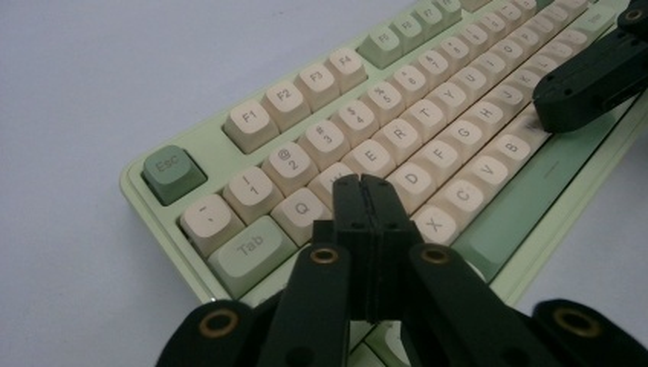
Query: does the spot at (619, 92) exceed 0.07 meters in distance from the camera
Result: Yes.
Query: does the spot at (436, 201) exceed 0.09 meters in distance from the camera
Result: Yes.
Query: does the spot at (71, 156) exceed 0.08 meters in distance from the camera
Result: Yes.
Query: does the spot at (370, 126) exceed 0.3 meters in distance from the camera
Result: No.
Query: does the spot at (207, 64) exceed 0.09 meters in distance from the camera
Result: Yes.
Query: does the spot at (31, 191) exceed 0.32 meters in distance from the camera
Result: No.
